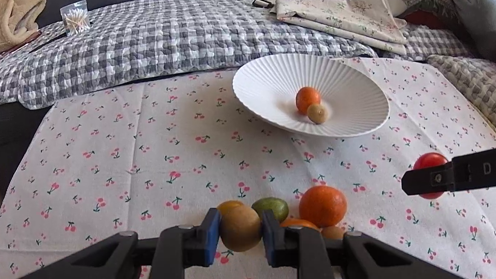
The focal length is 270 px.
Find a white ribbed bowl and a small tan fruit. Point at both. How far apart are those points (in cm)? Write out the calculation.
White ribbed bowl: pixel (354, 96), depth ≈ 36.8 cm
Small tan fruit: pixel (317, 113), depth ≈ 32.1 cm
Gap in the image plane ≈ 7.9 cm
Depth gap = 36.8 - 32.1 = 4.7 cm
Total distance = √(gap in the image plane² + depth gap²) = √(7.9² + 4.7²) = 9.2 cm
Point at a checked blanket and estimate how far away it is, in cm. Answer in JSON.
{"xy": [173, 34], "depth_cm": 46.1}
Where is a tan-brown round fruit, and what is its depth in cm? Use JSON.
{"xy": [241, 231], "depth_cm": 13.7}
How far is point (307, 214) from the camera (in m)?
0.224
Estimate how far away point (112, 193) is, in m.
0.269
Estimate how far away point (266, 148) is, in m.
0.316
